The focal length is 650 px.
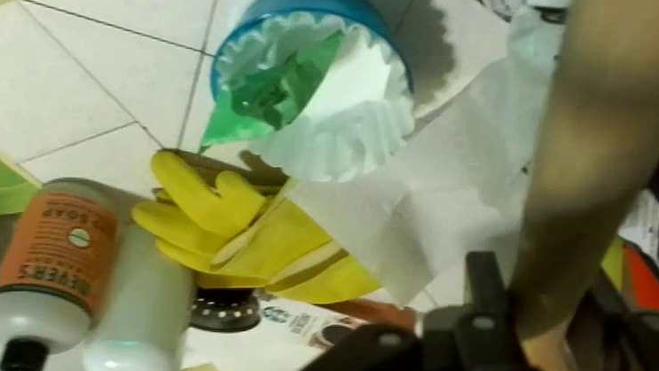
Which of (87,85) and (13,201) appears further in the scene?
(13,201)

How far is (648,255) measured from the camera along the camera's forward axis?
0.368 m

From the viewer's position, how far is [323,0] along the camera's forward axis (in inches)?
14.40

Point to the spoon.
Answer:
(636, 84)

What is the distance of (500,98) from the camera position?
0.278 meters

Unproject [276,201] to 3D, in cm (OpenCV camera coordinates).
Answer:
(-3.9, 1.2, 49.9)

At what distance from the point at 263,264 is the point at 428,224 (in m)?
0.144

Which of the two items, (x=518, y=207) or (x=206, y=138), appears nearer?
(x=518, y=207)

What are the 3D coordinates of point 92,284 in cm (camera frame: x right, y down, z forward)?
(-17.2, 7.4, 50.0)

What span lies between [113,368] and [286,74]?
10.83 inches

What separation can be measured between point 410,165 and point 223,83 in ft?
0.560

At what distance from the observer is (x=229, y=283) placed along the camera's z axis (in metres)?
0.568

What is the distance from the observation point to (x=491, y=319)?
4.90 inches

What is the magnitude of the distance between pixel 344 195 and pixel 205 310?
6.87 inches

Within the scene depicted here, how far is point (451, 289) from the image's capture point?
2.124ft

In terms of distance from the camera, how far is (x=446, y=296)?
65.6 cm

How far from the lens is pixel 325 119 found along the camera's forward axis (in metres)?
0.446

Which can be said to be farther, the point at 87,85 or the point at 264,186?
the point at 264,186
